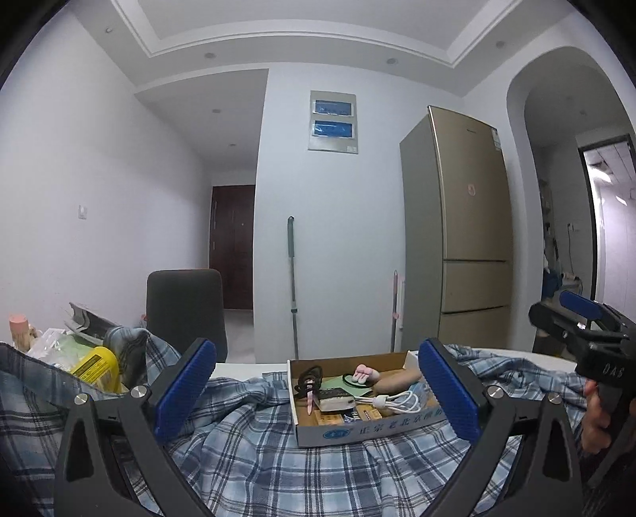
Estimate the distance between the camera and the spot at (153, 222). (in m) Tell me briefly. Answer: About 2.13 meters from the camera.
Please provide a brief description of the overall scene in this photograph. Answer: The photograph shows a white-walled domestic interior with a tall refrigerator, an arched opening and a dark door in the background. In the foreground, a table draped with rumpled plaid fabric holds an open box of assorted small items. Gripper jaws with blue pads extend into the view, and a hand is visible at the right edge holding another black device with blue pads.
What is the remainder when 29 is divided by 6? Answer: The remainder is 5.
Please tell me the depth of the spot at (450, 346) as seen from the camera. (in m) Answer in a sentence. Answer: It's about 0.54 meters away.
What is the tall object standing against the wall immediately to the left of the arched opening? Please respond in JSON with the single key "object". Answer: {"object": "refrigerator"}
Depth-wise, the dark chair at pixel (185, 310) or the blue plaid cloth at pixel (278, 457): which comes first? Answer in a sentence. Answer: The blue plaid cloth is the nearer one.
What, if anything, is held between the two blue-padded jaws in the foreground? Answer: Nothing; the jaws are open.
